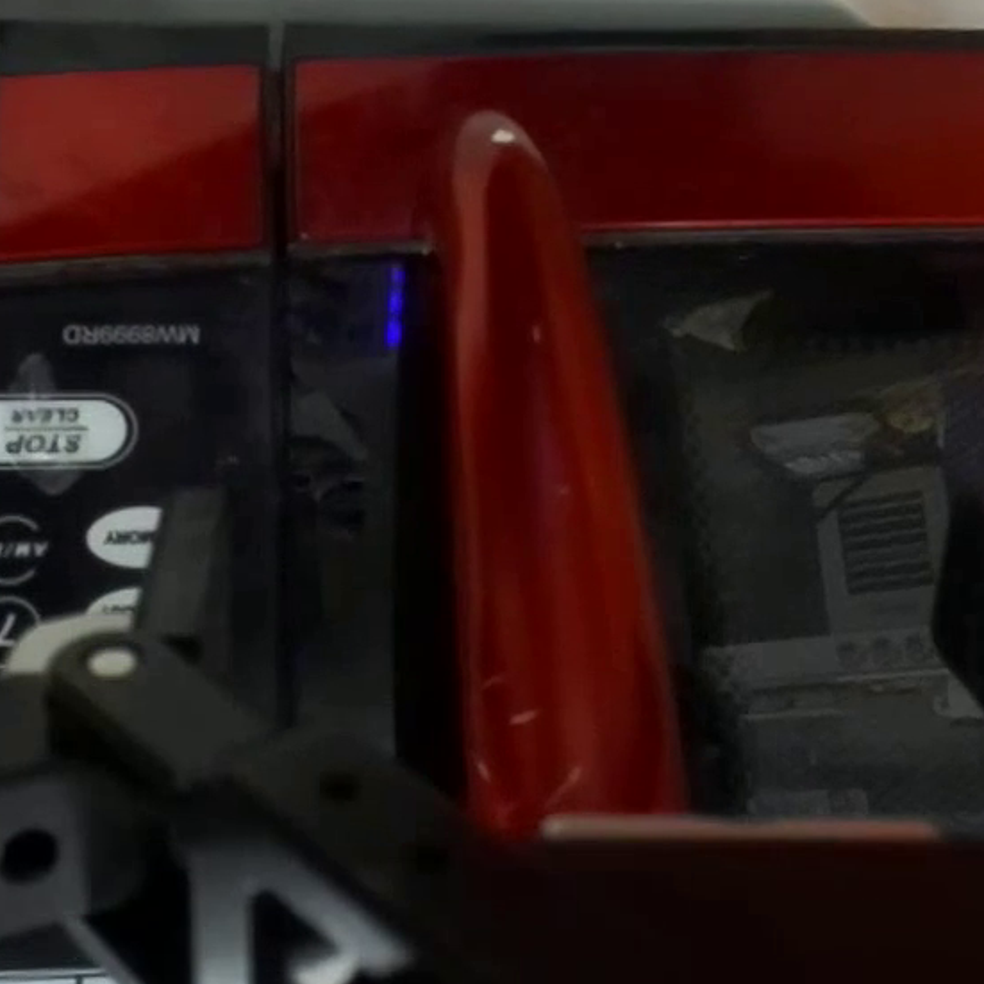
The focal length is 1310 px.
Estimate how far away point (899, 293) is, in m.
0.224
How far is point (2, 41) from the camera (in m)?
0.239
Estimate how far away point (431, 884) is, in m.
0.082
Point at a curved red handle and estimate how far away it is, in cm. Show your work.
Position in the image: (567, 690)
Endpoints: (451, 480), (630, 460)
Size in pixels = √((630 − 451)² + (480 − 460)²) = 180 px
True size ≈ 2.5 cm
Distance = focal length × true size / size in pixels = 1310 × 2.5 / 180 = 18.2 cm
